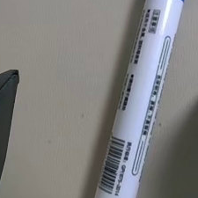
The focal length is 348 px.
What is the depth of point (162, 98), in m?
0.135
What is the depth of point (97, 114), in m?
0.139
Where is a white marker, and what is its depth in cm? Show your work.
Pixel: (148, 77)
Endpoints: (128, 68), (165, 77)
Size in the image = √((165 − 128)² + (77 − 68)²) = 38 px
Physical size ≈ 1.4 cm
Depth = focal length × physical size / size in the image = 348 × 1.4 / 38 = 12.8 cm
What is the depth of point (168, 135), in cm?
13.3
